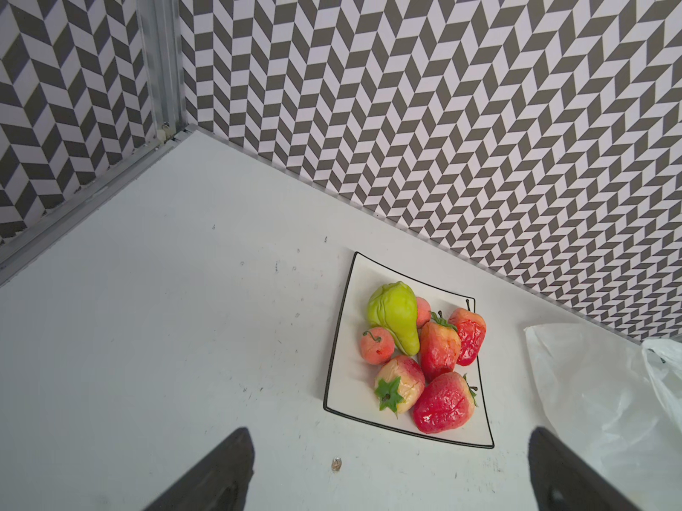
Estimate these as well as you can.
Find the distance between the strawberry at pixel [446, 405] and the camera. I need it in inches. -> The depth is 12.8in.
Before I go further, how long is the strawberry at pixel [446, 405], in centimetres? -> My estimate is 7.5cm.
